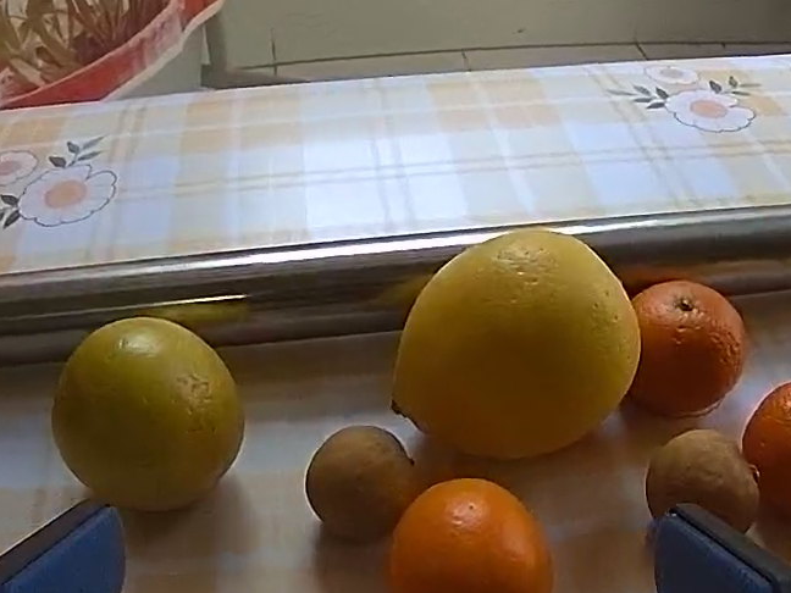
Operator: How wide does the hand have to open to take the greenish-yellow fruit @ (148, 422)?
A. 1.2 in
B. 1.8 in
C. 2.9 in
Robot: B
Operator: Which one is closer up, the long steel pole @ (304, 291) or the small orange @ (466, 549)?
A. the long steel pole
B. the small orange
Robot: B
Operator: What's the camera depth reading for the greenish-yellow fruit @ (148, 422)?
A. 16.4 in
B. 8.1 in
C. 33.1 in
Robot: B
